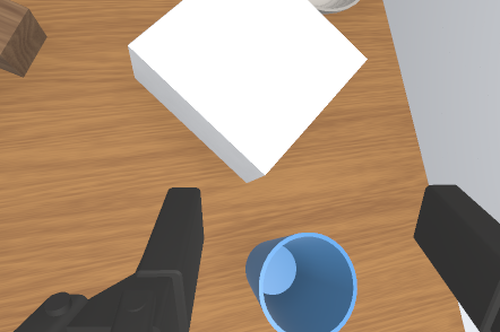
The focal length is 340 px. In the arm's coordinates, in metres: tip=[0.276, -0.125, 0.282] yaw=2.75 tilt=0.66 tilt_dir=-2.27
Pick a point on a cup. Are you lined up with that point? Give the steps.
Cup: at (303, 285)
Going straight down, the gripper lands at: (217, 216)
Error right in the image ≈ 0.074 m
Error up in the image ≈ -0.060 m
Image right, in the arm's axes = (cos(yaw), sin(yaw)) = (cos(2.75), sin(2.75)) = (-0.924, 0.382)
Image up, in the arm's axes = (-sin(yaw), cos(yaw)) = (-0.382, -0.924)
Move = error right * image right + error up * image up = 0.074 * (-0.924, 0.382) + (-0.060) * (-0.382, -0.924) = (-0.045, 0.084) m
Target = tip + move = (0.276, -0.125) + (-0.045, 0.084) = (0.231, -0.041) m
Distance to move = sqrt((-0.045)^2 + 0.084^2) = 0.095 m
Lined up (within 0.02 m)? 0.095 >= 0.02, so no
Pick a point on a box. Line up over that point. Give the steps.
Box: at (244, 63)
Going straight down, the gripper lands at: (217, 216)
Error right in the image ≈ 0.012 m
Error up in the image ≈ 0.122 m
Image right, in the arm's axes = (cos(yaw), sin(yaw)) = (cos(2.75), sin(2.75)) = (-0.924, 0.382)
Image up, in the arm's axes = (-sin(yaw), cos(yaw)) = (-0.382, -0.924)
Move = error right * image right + error up * image up = 0.012 * (-0.924, 0.382) + 0.122 * (-0.382, -0.924) = (-0.058, -0.108) m
Target = tip + move = (0.276, -0.125) + (-0.058, -0.108) = (0.218, -0.233) m
Distance to move = sqrt((-0.058)^2 + (-0.108)^2) = 0.123 m
Lined up to begin with (within 0.02 m)? 0.123 >= 0.02, so no
